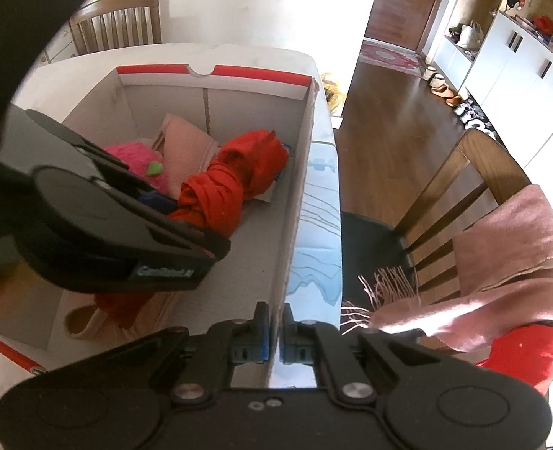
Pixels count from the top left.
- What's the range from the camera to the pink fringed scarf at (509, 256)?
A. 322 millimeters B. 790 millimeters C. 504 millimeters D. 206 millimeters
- A.
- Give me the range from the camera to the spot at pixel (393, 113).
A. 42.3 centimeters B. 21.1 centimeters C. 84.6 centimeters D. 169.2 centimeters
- D.
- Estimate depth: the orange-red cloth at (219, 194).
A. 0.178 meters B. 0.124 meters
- A.
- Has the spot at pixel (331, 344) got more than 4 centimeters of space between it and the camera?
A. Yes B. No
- A.
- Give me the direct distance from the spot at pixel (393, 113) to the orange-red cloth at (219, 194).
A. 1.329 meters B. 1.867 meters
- B.
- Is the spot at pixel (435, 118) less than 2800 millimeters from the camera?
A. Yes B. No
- A.
